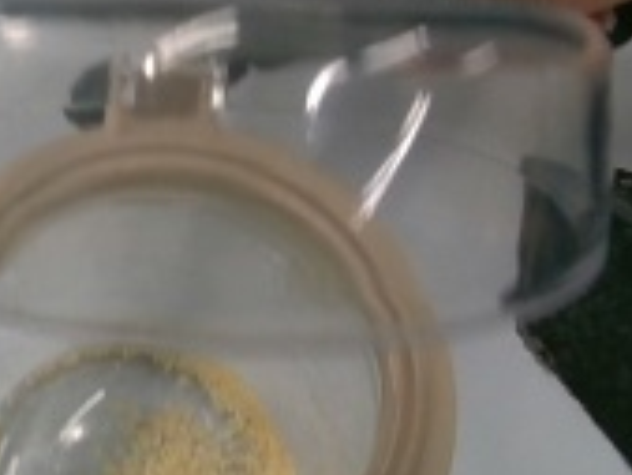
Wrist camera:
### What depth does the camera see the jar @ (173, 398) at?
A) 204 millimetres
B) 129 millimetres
A

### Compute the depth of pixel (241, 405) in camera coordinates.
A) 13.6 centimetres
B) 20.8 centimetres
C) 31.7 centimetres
B

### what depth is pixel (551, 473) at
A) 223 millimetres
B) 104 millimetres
A

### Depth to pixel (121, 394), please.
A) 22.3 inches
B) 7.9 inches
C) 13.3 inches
B

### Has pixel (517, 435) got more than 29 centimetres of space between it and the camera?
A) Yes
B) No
B

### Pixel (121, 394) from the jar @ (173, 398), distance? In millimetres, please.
13 millimetres

